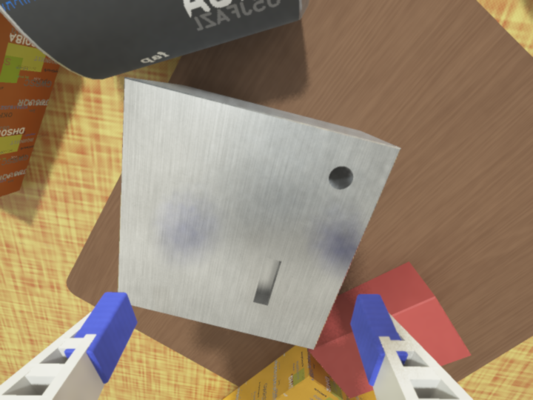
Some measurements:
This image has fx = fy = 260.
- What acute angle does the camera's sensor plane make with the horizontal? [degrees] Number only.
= 21
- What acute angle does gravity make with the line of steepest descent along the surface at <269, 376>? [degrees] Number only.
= 0
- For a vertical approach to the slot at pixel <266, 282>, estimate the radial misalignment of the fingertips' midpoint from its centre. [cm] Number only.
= 1.0
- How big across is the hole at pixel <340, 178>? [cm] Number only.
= 1.0
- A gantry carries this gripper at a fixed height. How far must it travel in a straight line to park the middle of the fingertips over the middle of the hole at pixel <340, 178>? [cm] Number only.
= 6.4
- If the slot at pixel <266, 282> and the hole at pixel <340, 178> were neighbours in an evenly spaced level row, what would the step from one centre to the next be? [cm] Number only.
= 6.4
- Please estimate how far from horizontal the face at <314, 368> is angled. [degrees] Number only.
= 90
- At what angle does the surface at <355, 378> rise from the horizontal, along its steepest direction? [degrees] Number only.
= 0
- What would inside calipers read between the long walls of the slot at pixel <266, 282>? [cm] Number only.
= 0.8
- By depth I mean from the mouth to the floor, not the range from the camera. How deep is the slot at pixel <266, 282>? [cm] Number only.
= 0.7
